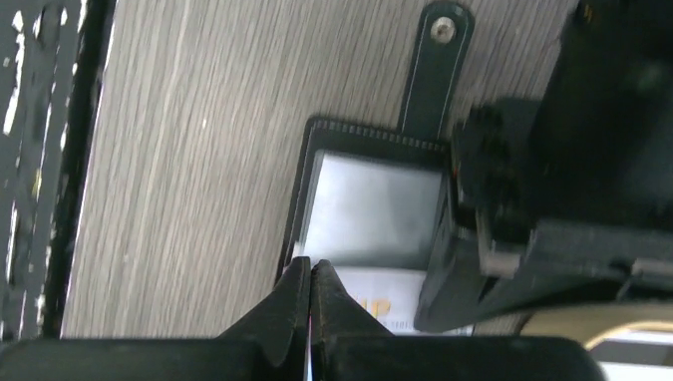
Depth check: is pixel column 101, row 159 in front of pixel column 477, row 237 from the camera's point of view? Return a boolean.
False
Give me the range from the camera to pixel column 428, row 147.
About 200 millimetres.
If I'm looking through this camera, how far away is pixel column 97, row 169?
About 193 millimetres.
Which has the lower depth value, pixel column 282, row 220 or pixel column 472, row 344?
Pixel column 472, row 344.
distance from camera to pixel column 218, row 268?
About 206 millimetres.
